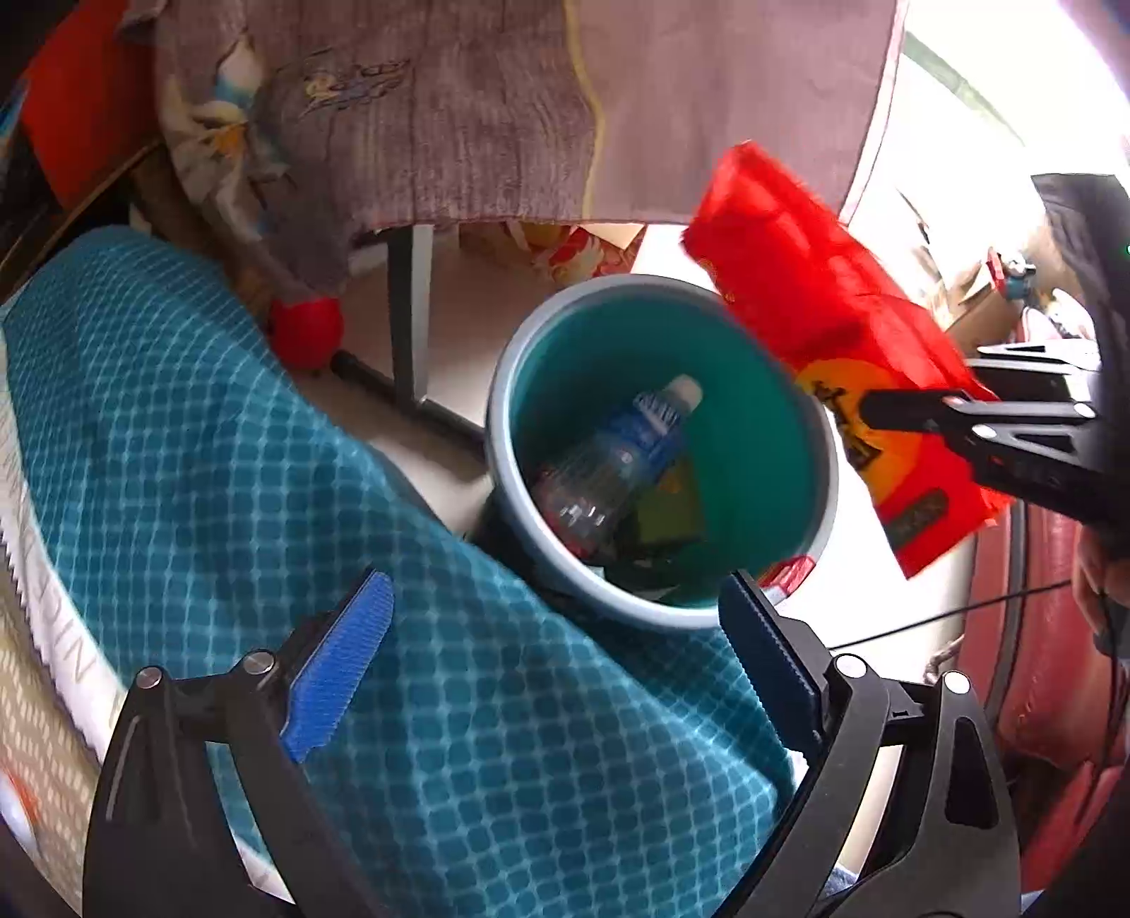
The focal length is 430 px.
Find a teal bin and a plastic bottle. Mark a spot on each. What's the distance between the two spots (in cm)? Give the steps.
Teal bin: at (609, 339), depth ≈ 31.4 cm
Plastic bottle: at (637, 463), depth ≈ 32.0 cm
Offset across the image ≈ 9.5 cm
Depth offset = 32.0 - 31.4 = 0.6 cm
Total distance = √(offset across the image² + depth offset²) = √(9.5² + 0.6²) = 9.5 cm
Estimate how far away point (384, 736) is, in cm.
11.4
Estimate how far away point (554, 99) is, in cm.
29.8
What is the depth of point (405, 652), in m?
0.131
